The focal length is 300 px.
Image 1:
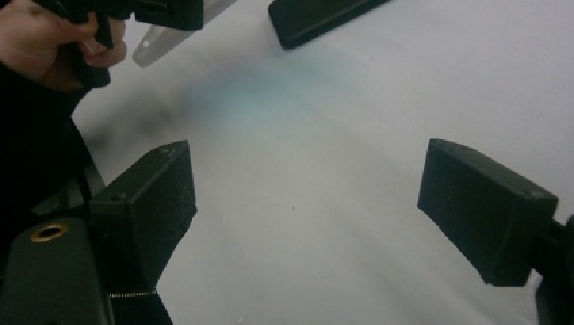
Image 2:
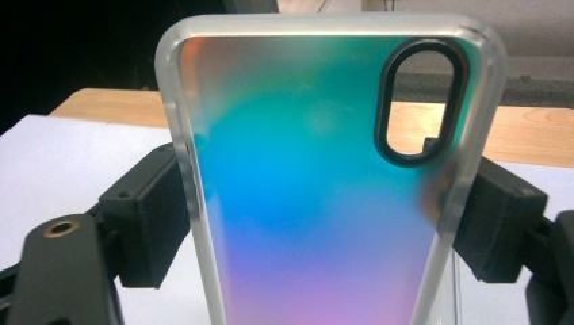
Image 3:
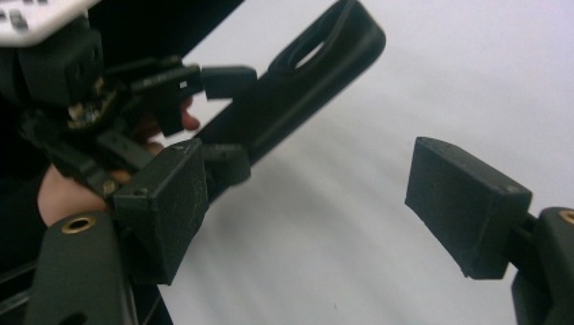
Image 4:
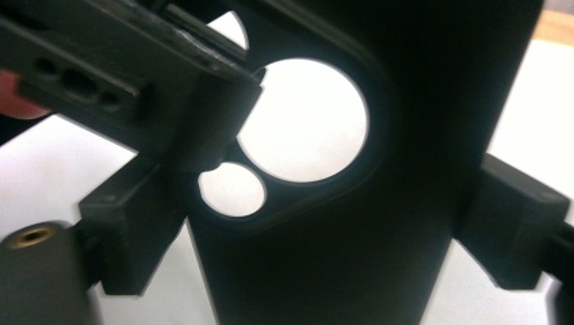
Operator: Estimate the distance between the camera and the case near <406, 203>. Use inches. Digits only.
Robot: 3.1
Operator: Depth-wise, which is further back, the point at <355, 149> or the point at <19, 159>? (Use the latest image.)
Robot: point at <19, 159>
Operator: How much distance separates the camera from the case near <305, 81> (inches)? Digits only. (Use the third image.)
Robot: 6.1
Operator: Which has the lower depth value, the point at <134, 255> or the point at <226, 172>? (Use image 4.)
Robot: point at <134, 255>
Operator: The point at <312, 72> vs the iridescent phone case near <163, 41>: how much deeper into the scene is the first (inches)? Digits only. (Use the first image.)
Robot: 1.6
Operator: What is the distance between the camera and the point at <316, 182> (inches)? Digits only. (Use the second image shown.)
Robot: 3.2
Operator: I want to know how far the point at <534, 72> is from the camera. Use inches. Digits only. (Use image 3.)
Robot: 8.9
